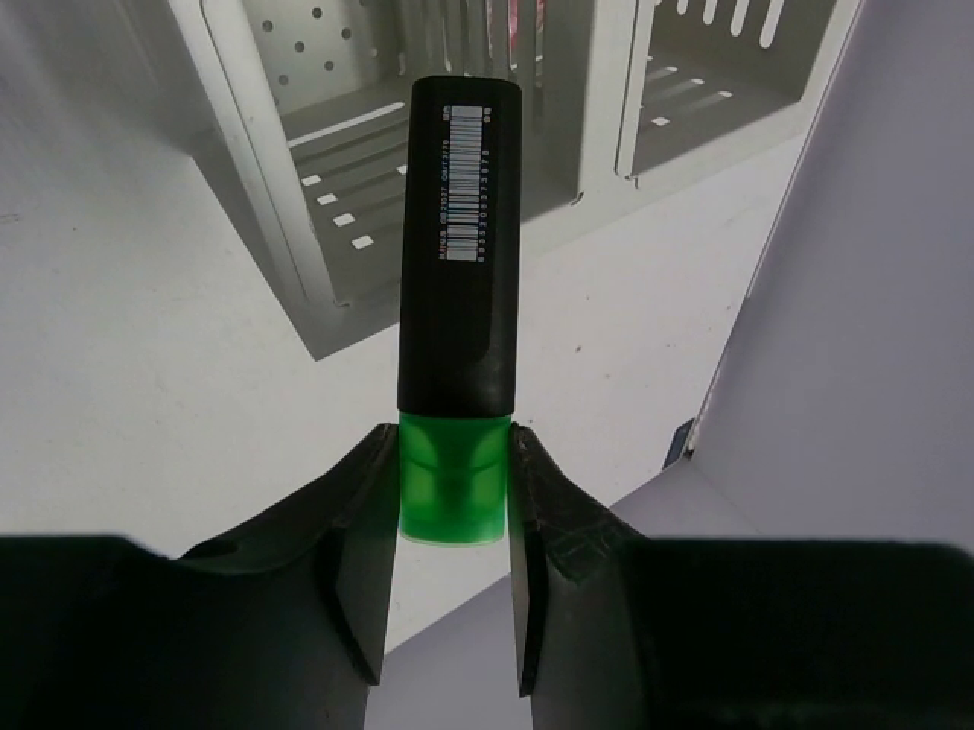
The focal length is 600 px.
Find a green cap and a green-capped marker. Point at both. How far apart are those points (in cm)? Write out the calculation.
Green cap: at (451, 457), depth: about 13.5 cm
Green-capped marker: at (461, 239), depth: about 13.1 cm
Gap across the image: about 4.8 cm
Depth gap = 13.5 - 13.1 = 0.4 cm
Straight-line distance = sqrt(gap across the image^2 + depth gap^2) = sqrt(4.8^2 + 0.4^2) = 4.8 cm
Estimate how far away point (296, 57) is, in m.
0.208
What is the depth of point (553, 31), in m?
0.148
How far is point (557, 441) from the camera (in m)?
0.585
